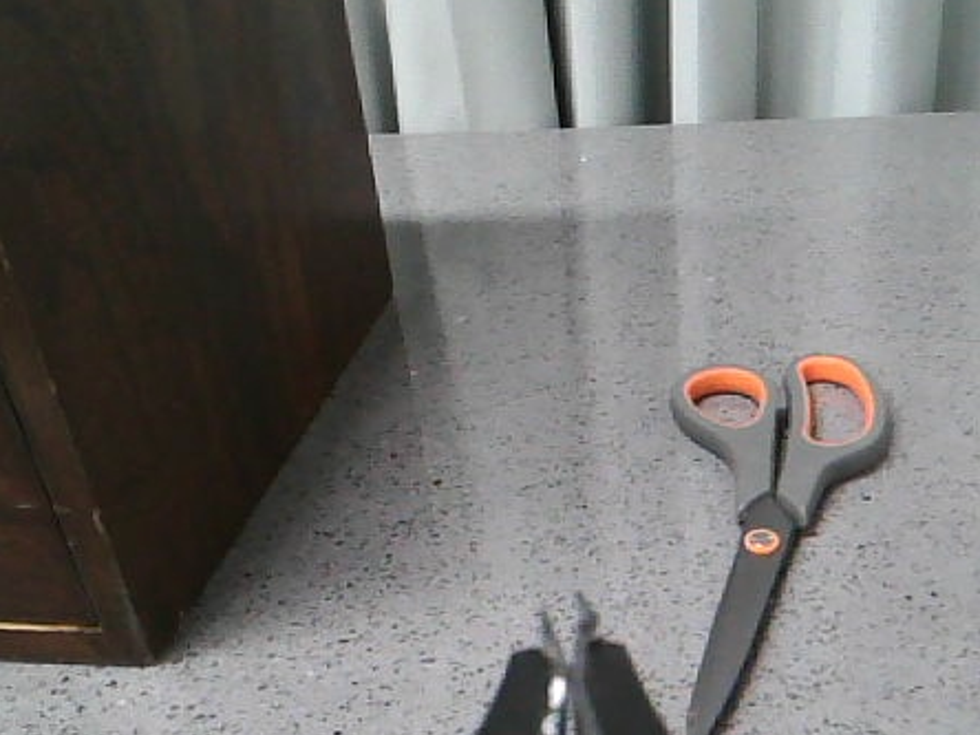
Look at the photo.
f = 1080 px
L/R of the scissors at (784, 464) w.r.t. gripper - Right
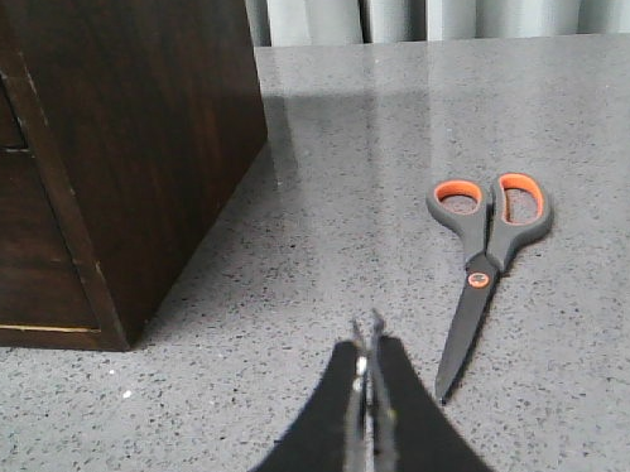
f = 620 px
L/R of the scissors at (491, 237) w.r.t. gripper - Right
